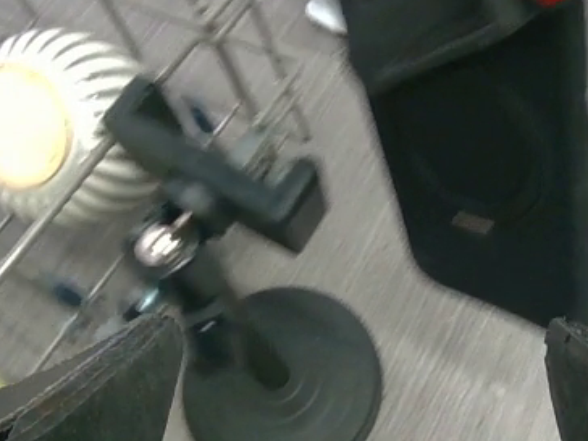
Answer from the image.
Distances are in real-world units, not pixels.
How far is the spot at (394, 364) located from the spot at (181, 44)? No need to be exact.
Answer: ~0.29 metres
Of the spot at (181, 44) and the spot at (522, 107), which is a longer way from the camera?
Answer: the spot at (181, 44)
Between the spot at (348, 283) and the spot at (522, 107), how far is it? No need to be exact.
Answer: ~0.23 metres
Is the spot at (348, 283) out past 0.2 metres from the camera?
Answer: yes
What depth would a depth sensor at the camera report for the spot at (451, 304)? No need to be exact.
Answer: ~0.36 metres
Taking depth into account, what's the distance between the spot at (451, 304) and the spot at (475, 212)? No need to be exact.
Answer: ~0.17 metres
